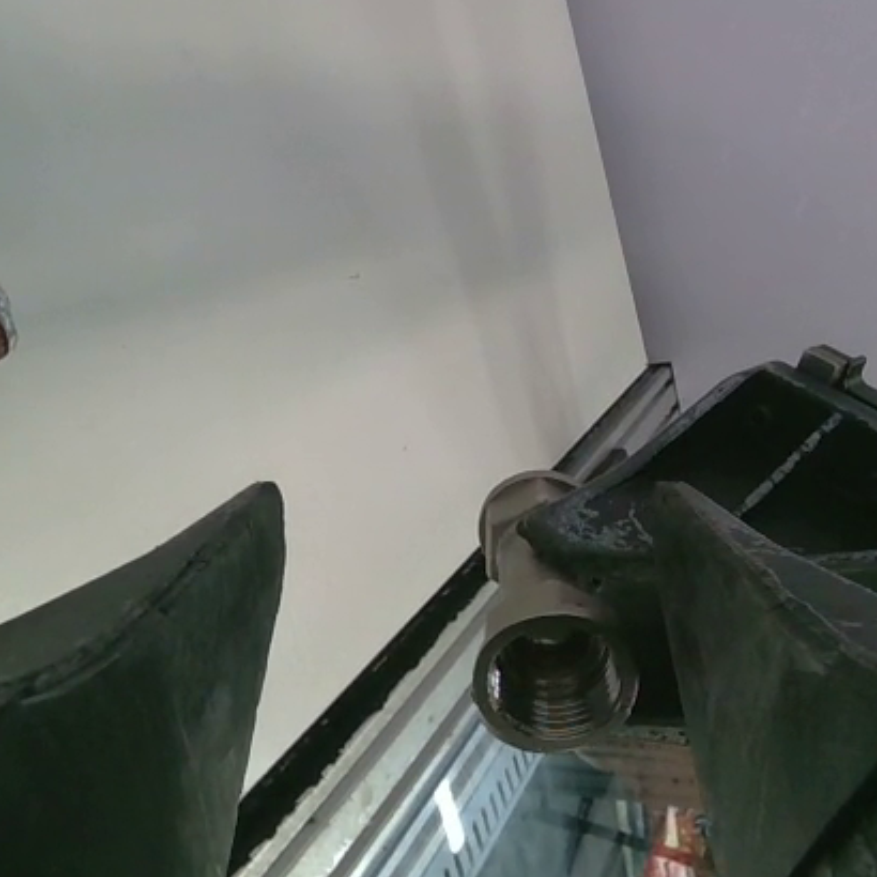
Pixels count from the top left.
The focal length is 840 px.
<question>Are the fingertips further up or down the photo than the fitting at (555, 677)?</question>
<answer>In the photo, the fingertips appear further up.</answer>
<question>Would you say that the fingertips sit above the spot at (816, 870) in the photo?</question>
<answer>Yes.</answer>
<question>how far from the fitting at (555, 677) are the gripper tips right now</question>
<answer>That's about 0.033 meters.</answer>
